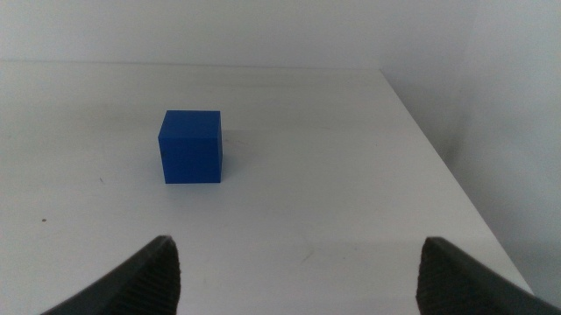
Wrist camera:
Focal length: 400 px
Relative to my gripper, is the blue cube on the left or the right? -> left
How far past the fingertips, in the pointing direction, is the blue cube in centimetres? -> 23.8 cm
